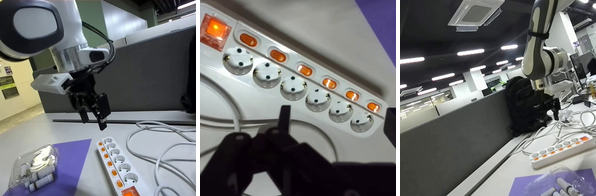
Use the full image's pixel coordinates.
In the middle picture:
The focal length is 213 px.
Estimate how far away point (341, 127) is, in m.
0.352
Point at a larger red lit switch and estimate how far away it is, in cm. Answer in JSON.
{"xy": [214, 30], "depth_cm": 26.0}
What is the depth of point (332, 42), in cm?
31.7
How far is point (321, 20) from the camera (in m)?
0.302
